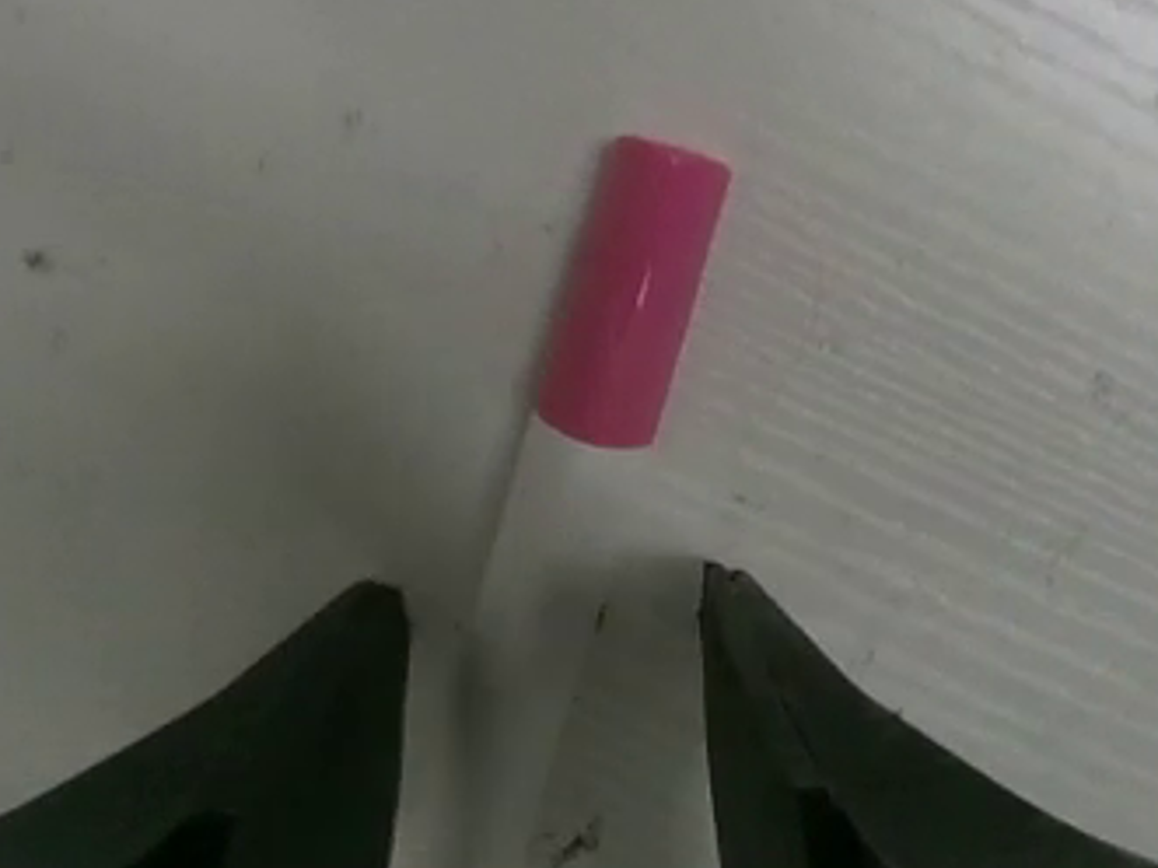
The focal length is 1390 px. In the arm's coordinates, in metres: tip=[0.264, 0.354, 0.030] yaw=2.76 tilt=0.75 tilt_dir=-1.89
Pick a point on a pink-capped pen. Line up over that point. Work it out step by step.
Pink-capped pen: pixel (568, 488)
Going straight down, the gripper lands at: (556, 597)
Gap right in the picture ≈ 0.001 m
Gap up in the picture ≈ 0.012 m
Picture right, in the arm's axes = (cos(yaw), sin(yaw)) = (cos(2.76), sin(2.76)) = (-0.928, 0.372)
Picture up, in the arm's axes = (-sin(yaw), cos(yaw)) = (-0.372, -0.928)
Move = gap right × picture right + gap up × picture up = 0.001 × (-0.928, 0.372) + 0.012 × (-0.372, -0.928) = (-0.005, -0.011) m
Target = tip + move = (0.264, 0.354) + (-0.005, -0.011) = (0.259, 0.343) m
Distance to move = √((-0.005)² + (-0.011)²) = 0.012 m
Lined up to begin with (within 0.02 m)? 0.012 < 0.02, so yes
